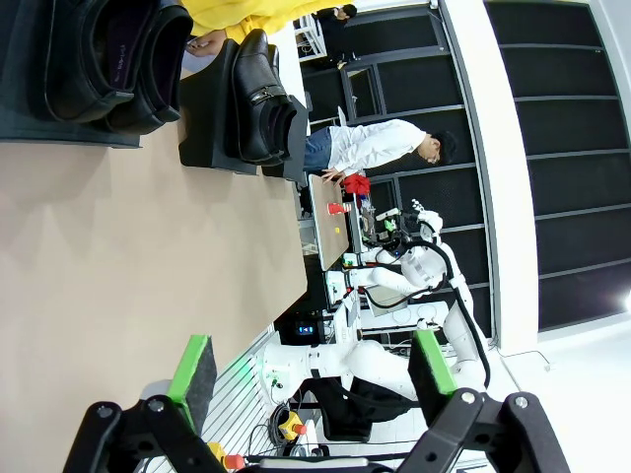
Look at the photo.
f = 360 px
[request] I'm trying to figure out if the spot at (x=423, y=120) or the spot at (x=179, y=61) is closer to the camera. Which?
[reply] the spot at (x=179, y=61)
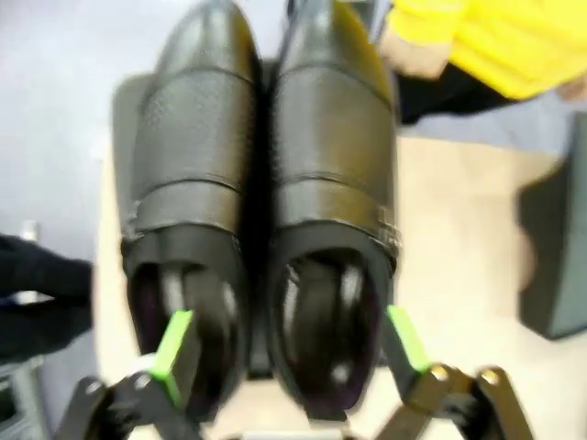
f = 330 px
[request] I'm trying to figure out if the spot at (x=537, y=190) or the spot at (x=311, y=81) is closer to the camera. Which?
[reply] the spot at (x=311, y=81)
